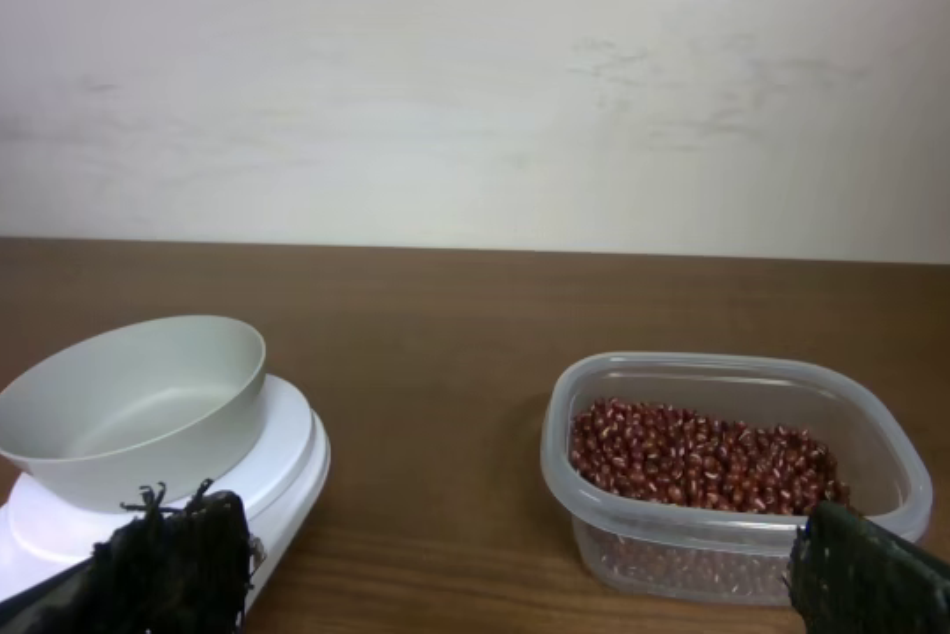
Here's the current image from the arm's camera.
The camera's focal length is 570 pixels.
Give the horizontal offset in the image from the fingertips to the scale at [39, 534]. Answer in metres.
Left by 0.229 m.
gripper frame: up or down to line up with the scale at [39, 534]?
Down.
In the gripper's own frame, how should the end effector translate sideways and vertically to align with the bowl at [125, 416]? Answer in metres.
Left by 0.232 m, then down by 0.115 m.
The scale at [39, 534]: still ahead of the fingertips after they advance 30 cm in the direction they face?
No.
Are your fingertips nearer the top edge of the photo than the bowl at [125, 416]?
No.
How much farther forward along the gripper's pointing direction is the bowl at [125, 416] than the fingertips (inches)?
7.8 in.
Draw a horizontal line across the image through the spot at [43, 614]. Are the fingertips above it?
Yes.
